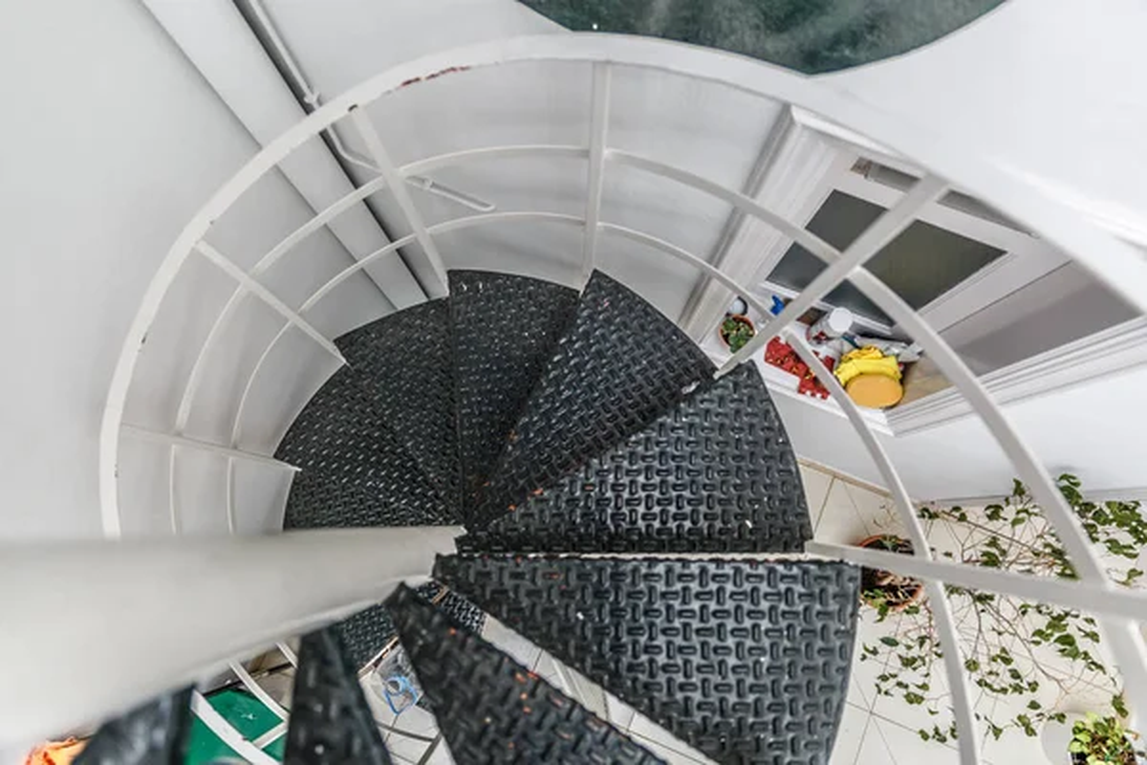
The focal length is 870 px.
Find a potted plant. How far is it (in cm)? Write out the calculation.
Pixel: (1006, 620)
Edge pixels: (918, 731), (1132, 502)
Span in the image = sqrt((1132 - 918)^2 + (731 - 502)^2) = 313 px
Real span ≈ 81.4 cm
Depth = focal length * real span / span in the image = 870 * 81.4 / 313 = 226.3 cm
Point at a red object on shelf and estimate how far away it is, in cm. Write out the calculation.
Pixel: (798, 368)
Edge pixels: (767, 345), (826, 389)
Span in the image = sqrt((826 - 767)^2 + (389 - 345)^2) = 74 px
Real span ≈ 18.9 cm
Depth = focal length * real span / span in the image = 870 * 18.9 / 74 = 222.2 cm
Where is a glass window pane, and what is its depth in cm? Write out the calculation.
Pixel: (893, 264)
Edge pixels: (788, 251), (1002, 255)
Span in the image = sqrt((1002 - 788)^2 + (255 - 251)^2) = 214 px
Real span ≈ 44.7 cm
Depth = focal length * real span / span in the image = 870 * 44.7 / 214 = 181.7 cm
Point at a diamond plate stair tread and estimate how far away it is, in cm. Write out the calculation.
Pixel: (673, 486)
Edge pixels: (459, 547), (792, 452)
Span in the image = sqrt((792 - 459)^2 + (547 - 452)^2) = 346 px
Real span ≈ 63.7 cm
Depth = focal length * real span / span in the image = 870 * 63.7 / 346 = 160.2 cm
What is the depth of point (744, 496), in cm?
159.7
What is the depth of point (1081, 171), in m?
1.272
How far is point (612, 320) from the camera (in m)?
1.767
